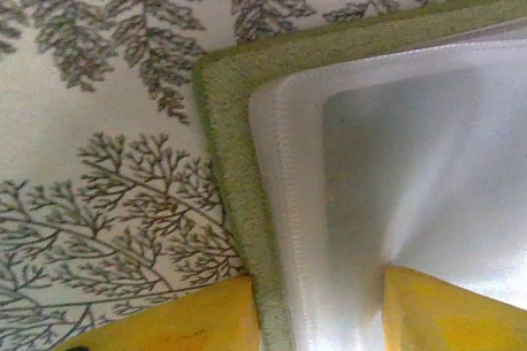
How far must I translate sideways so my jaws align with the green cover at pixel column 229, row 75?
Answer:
left 0.6 inches
